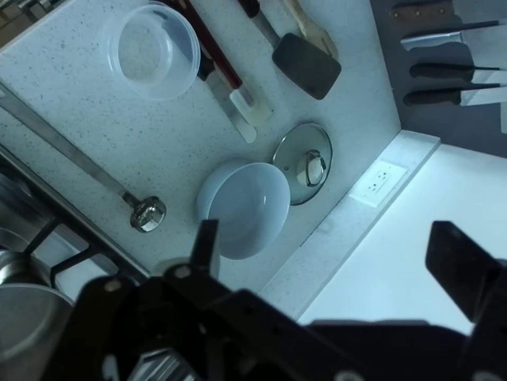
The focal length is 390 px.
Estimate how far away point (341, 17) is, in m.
0.731
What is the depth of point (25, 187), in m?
0.457
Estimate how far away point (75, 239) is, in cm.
51.6
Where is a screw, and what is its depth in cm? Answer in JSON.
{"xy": [112, 284], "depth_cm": 10.6}
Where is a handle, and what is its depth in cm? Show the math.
Location: (432, 97)
Edges: (404, 97), (460, 97)
Span in pixels = 460 - 404 = 56 px
True span: about 12.6 cm
Distance = focal length * true span / span in pixels = 390 * 12.6 / 56 = 87.8 cm
